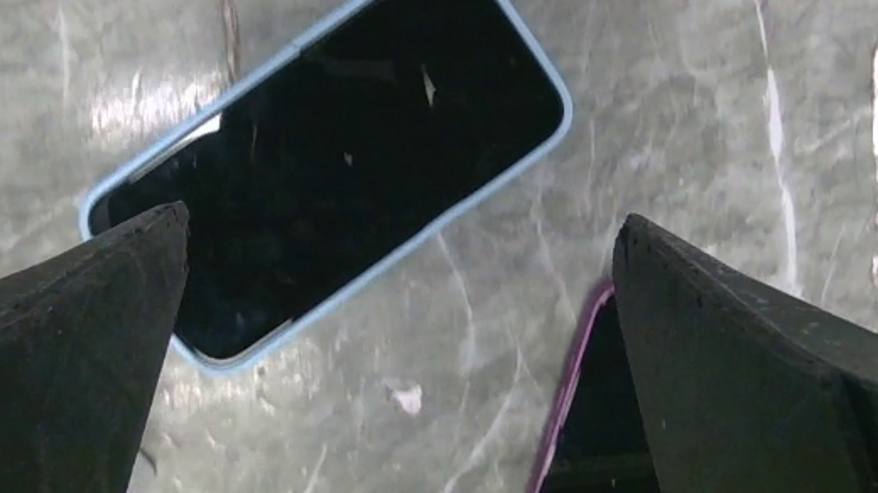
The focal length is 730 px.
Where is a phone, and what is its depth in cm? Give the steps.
Location: (331, 176)
Edge pixels: (259, 66), (398, 259)
Apparent size = √((398 - 259)² + (259 - 66)²) = 238 px
Real size ≈ 7.6 cm
Distance from the camera = focal length · real size / apparent size = 730 · 7.6 / 238 = 23.3 cm
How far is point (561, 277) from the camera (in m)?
0.259
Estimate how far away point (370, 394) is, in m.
0.258
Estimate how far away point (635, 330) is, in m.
0.132
